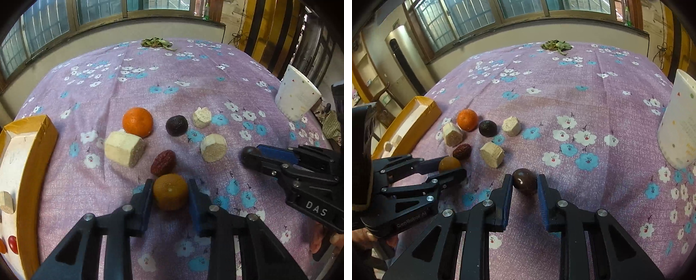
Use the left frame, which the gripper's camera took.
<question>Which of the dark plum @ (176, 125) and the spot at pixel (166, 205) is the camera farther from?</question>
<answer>the dark plum @ (176, 125)</answer>
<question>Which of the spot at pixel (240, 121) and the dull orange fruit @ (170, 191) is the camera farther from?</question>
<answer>the spot at pixel (240, 121)</answer>
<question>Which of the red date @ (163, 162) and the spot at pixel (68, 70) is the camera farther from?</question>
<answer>the spot at pixel (68, 70)</answer>
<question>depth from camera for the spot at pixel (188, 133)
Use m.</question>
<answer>0.159 m</answer>
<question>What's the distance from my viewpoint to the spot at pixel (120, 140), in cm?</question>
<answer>11.8 cm</answer>
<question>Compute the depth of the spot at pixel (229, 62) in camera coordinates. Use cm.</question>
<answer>30.9 cm</answer>
